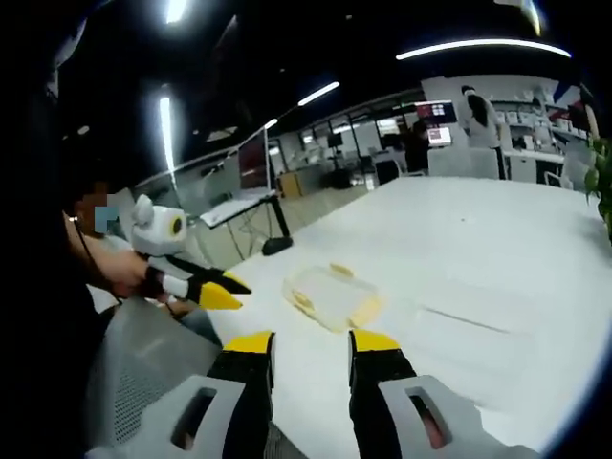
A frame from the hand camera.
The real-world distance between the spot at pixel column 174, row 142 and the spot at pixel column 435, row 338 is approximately 16 ft.
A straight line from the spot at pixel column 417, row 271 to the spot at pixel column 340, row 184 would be 16 ft long.
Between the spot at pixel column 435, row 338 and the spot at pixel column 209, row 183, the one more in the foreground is the spot at pixel column 435, row 338.
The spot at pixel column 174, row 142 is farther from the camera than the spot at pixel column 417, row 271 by 10 ft.
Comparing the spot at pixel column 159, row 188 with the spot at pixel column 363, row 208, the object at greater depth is the spot at pixel column 159, row 188.
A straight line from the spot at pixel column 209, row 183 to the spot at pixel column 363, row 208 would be 16 ft long.
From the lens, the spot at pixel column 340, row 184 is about 16 ft away.
